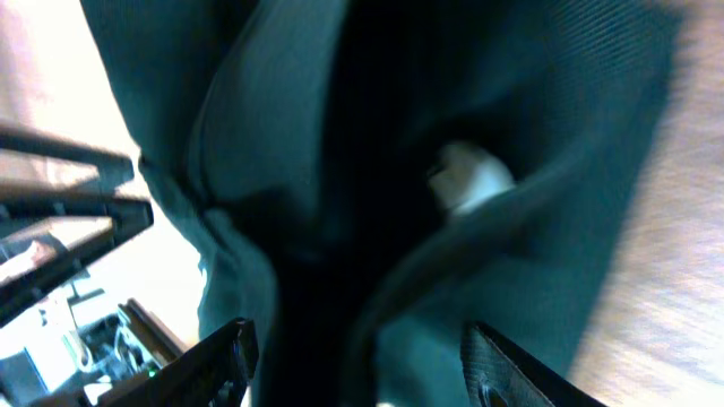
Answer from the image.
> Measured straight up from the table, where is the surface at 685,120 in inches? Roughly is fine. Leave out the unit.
0
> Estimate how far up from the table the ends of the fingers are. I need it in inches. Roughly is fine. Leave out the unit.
3
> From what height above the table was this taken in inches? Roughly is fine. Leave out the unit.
5
